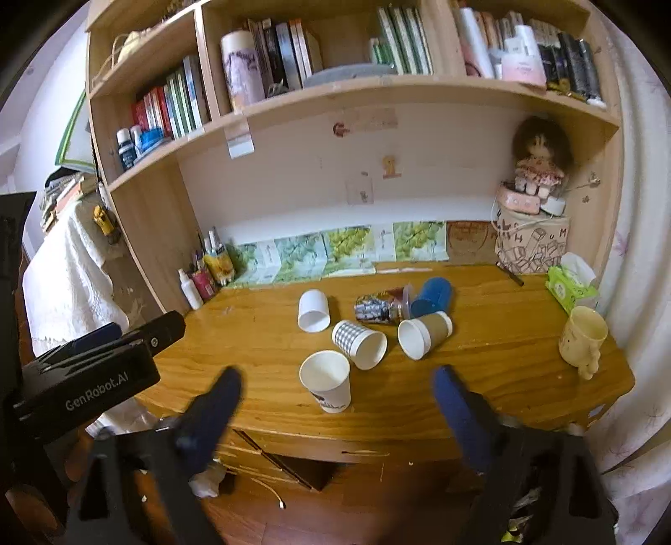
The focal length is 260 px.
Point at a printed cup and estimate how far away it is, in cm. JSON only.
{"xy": [364, 345], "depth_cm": 42.5}
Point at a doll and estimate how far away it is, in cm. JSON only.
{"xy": [546, 175], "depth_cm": 42.5}
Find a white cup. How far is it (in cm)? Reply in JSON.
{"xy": [325, 371], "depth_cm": 37.2}
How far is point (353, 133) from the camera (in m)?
0.567
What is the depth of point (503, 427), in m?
0.068
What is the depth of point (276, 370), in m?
0.479
